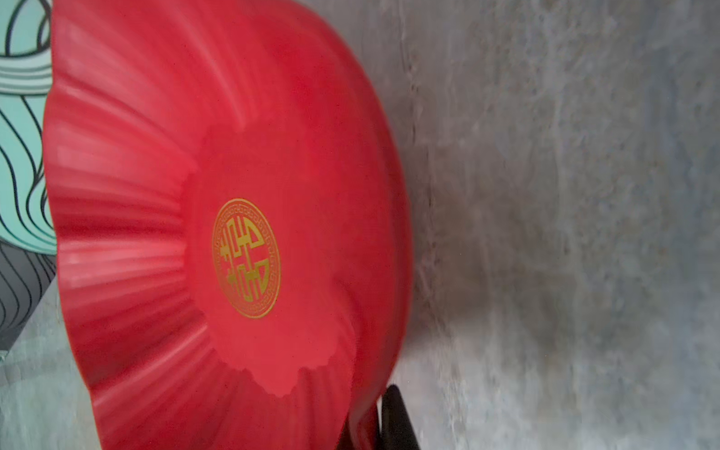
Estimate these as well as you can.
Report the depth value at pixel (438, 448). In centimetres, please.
11.7
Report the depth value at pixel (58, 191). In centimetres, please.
19.4
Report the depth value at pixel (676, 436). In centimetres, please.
8.0
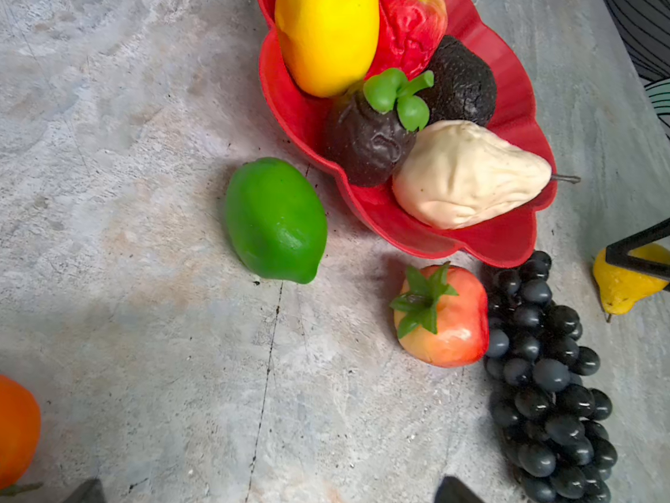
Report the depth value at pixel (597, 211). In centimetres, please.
46.3
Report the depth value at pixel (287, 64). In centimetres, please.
25.3
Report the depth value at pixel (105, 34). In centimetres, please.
21.9
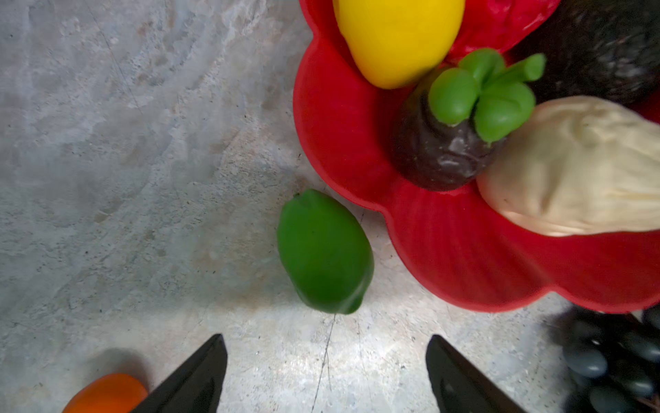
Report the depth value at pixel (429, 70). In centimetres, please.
12.2
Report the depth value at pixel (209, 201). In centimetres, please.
15.7
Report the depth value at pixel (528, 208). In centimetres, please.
11.9
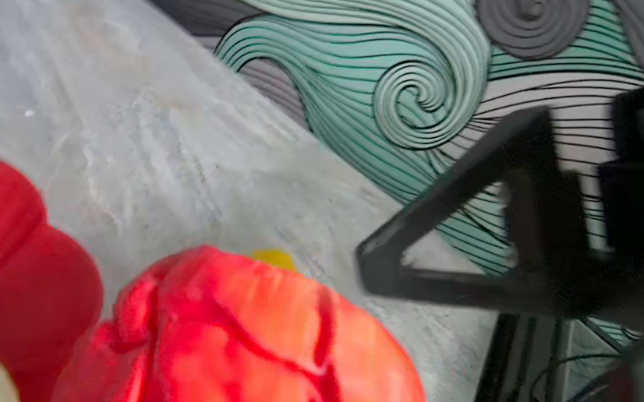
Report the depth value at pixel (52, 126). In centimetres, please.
44.2
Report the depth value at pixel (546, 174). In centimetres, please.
19.1
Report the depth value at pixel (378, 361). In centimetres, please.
8.2
